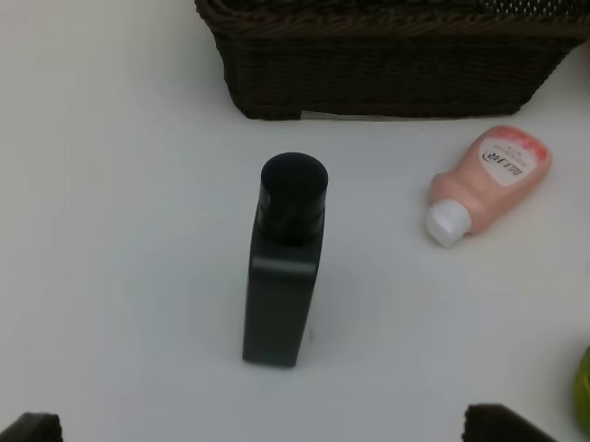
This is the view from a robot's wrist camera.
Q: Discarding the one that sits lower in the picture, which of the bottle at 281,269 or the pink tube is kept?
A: The pink tube
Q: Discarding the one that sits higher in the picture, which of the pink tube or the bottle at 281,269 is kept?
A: The bottle
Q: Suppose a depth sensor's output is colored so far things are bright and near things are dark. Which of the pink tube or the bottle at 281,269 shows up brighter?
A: The pink tube
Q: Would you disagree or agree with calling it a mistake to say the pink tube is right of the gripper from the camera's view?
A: Disagree
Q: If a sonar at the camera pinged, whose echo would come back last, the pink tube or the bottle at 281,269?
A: The pink tube
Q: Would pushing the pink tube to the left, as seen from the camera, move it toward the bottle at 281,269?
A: Yes
